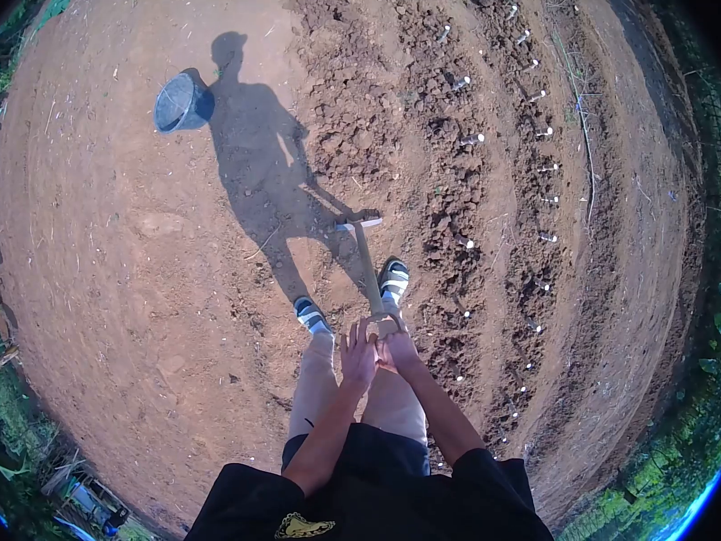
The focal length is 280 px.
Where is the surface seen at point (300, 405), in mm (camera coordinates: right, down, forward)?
(-150, 347, 638)

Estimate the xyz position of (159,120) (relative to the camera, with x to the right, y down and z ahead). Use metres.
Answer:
(-1.034, -0.792, 0.992)

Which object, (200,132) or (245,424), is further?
(245,424)

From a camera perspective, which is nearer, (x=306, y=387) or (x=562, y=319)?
(x=306, y=387)

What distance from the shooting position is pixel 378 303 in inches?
29.40

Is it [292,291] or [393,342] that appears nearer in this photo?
[393,342]

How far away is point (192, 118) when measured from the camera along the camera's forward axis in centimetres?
99.6

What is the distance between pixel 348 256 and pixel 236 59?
1119mm

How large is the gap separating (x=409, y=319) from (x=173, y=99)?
5.711 ft

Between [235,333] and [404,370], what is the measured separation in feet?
4.212

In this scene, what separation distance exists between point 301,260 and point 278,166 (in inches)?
17.06

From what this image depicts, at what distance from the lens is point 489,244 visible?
1.199 meters

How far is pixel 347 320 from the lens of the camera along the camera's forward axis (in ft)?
4.176

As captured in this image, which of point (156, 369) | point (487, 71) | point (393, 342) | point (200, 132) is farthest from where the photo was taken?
point (156, 369)

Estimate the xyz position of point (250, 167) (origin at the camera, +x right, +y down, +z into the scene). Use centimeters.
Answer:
(-47.9, -45.4, 108.5)

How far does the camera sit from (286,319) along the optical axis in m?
1.296

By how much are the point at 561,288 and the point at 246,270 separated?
172.8 cm

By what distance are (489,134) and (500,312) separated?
87.4cm

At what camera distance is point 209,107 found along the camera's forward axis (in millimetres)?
1088

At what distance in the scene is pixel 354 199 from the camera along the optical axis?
112.6cm

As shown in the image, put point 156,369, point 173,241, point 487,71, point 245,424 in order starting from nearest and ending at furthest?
point 487,71
point 173,241
point 156,369
point 245,424

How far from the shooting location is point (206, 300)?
147.8 centimetres

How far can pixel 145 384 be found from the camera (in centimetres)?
155.5
